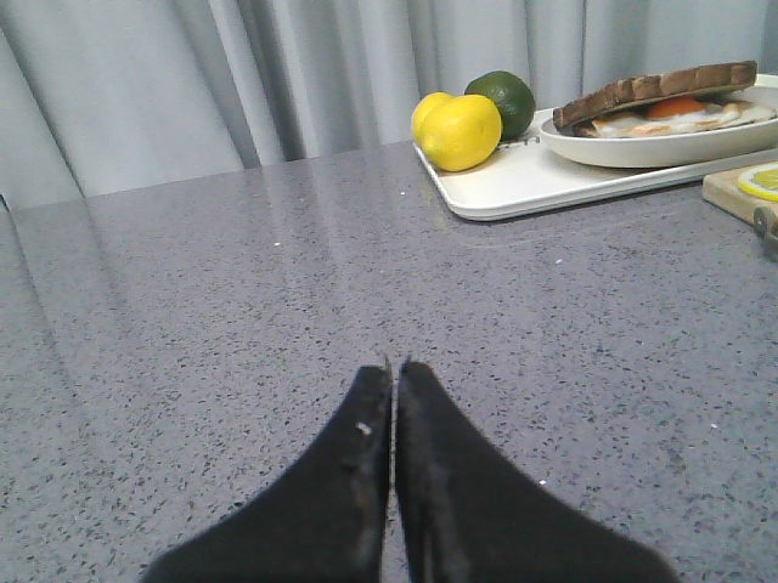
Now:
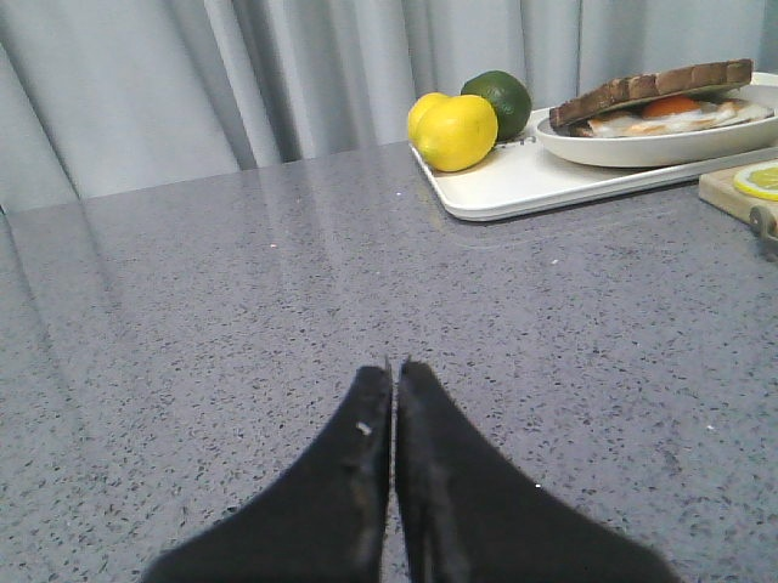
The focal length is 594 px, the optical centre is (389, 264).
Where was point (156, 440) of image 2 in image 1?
[162, 435]
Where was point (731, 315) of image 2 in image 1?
[734, 315]
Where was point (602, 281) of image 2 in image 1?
[606, 280]
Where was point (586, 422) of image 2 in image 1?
[591, 420]
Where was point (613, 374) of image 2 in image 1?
[617, 373]
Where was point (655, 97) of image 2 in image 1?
[660, 98]
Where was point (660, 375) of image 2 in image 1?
[664, 374]
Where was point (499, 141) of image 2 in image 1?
[502, 141]
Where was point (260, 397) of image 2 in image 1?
[266, 394]
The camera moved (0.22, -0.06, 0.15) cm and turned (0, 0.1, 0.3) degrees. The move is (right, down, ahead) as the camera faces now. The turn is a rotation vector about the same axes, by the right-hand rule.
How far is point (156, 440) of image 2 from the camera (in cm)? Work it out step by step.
Same point in image 1: (162, 435)
Lens distortion: small
Corrected for the turn = (162, 435) rotated by (0, -0.1, -0.3) degrees = (162, 436)
Disparity in x = 162 - 156 = 6 px, too small to triangulate
Estimated depth ~ 25.6 cm
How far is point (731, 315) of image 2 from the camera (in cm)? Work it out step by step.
Same point in image 1: (734, 315)
Lens distortion: small
Corrected for the turn = (734, 315) rotated by (0, -0.1, -0.3) degrees = (733, 313)
Disparity in x = 733 - 731 = 2 px, too small to triangulate
Estimated depth ~ 26.5 cm
